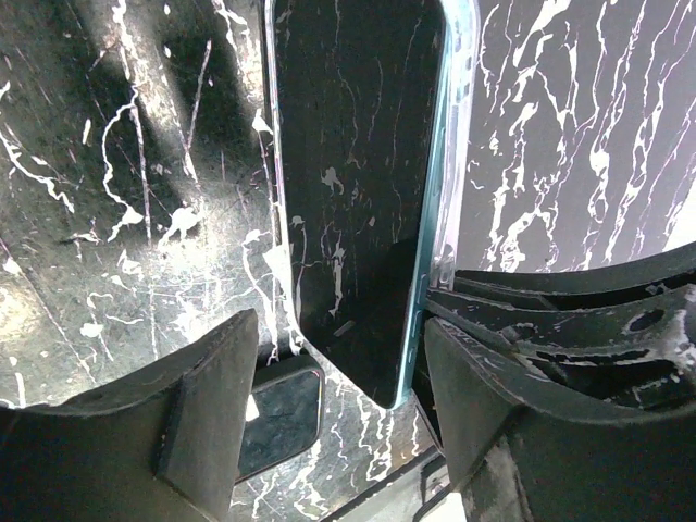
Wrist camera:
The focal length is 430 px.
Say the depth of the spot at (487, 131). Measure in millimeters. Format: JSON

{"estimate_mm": 225}

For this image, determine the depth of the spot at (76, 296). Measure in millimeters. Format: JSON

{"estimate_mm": 154}

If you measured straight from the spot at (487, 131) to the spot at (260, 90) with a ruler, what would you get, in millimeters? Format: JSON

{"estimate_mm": 128}

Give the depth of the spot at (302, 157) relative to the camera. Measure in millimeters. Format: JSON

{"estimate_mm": 158}

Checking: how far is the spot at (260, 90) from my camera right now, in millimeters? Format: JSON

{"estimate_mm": 153}

